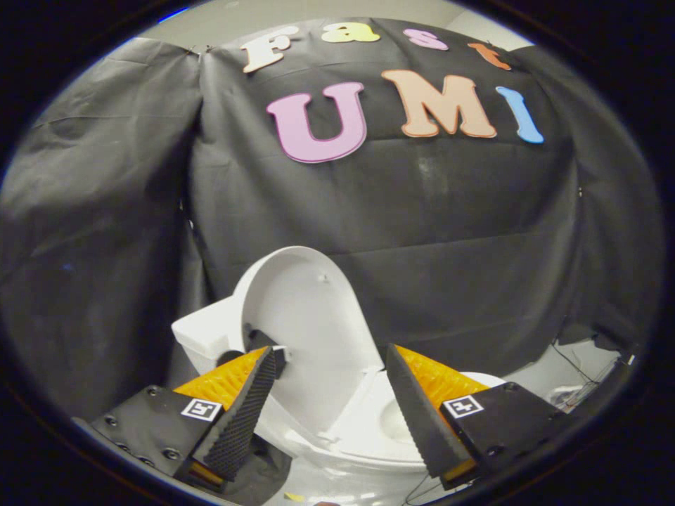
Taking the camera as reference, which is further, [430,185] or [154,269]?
[430,185]

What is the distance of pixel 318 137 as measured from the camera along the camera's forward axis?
2.004 feet

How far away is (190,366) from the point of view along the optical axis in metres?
0.420

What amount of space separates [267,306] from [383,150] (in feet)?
1.858

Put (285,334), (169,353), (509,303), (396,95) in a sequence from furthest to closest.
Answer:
(509,303) > (396,95) > (169,353) > (285,334)

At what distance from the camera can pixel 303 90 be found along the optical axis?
56.3 centimetres

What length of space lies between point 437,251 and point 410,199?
196 millimetres

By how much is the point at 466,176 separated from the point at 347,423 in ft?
2.597

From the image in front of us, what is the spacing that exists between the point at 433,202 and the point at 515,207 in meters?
0.316

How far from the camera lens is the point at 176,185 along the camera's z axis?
0.565 metres

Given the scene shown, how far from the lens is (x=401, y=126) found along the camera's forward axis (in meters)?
0.558

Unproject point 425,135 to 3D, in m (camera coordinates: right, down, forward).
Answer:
(0.255, -0.392, 0.553)

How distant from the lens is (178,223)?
57.2 cm

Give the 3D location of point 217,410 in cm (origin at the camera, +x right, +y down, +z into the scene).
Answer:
(-4.6, 6.9, 5.9)

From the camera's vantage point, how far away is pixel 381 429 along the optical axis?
31.1 centimetres

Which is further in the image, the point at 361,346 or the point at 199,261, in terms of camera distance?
the point at 199,261

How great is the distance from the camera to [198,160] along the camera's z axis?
0.631 metres

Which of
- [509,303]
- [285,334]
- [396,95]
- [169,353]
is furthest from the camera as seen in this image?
[509,303]

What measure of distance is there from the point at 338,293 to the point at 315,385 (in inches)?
9.05

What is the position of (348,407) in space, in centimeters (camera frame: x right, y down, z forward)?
(2.4, 36.7, 37.4)

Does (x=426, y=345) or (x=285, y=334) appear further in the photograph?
(x=426, y=345)

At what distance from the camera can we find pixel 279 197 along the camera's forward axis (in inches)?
26.26

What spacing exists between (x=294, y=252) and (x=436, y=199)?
47.3 centimetres
